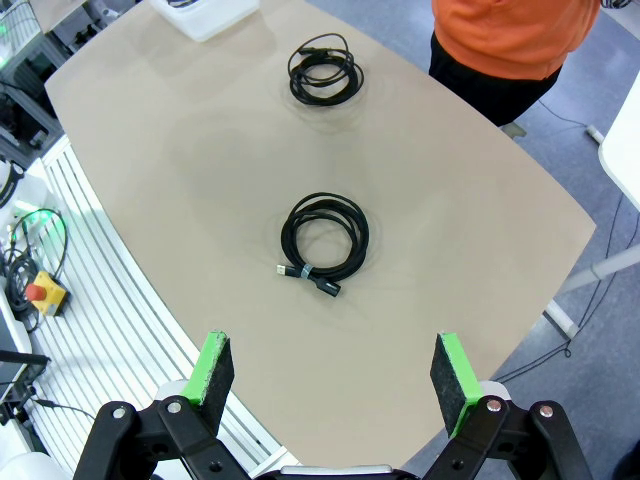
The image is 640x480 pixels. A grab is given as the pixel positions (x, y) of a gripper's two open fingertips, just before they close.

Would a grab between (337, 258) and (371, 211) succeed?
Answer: Yes

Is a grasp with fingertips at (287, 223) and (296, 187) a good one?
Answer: No

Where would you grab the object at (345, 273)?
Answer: [[340, 237], [374, 229]]

